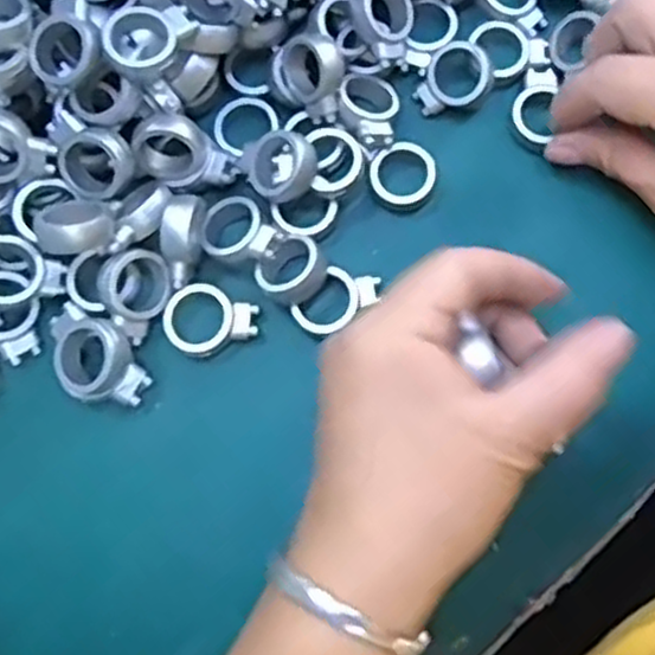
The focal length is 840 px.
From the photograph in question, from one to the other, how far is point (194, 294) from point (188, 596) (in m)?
0.106

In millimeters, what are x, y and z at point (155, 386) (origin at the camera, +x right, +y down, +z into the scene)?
(-62, 20, 324)

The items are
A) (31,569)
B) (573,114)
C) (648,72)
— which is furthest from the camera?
(31,569)

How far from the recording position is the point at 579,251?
1.066ft

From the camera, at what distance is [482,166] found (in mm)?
327

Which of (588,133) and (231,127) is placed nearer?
(588,133)

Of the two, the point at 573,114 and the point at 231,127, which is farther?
the point at 231,127

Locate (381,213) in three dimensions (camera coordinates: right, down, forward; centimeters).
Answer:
(2.2, -4.5, 32.7)

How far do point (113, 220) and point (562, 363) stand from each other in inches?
6.55

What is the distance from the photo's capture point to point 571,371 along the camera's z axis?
250 millimetres

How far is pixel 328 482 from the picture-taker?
9.85 inches

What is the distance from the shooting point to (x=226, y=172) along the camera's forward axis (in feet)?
1.060

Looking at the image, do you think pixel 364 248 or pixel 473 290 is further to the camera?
pixel 364 248

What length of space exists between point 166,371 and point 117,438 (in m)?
0.029

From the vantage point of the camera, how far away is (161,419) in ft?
1.061

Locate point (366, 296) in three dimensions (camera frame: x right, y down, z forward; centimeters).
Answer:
(1.5, -1.2, 31.5)

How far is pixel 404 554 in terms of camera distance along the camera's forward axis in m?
0.239

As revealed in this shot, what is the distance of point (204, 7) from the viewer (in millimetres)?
322

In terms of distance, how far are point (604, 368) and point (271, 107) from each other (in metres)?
0.167

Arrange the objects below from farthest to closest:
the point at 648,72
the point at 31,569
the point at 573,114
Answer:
1. the point at 31,569
2. the point at 573,114
3. the point at 648,72

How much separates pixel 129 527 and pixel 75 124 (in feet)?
0.481

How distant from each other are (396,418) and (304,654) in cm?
8.2

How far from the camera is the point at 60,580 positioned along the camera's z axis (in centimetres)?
32.3
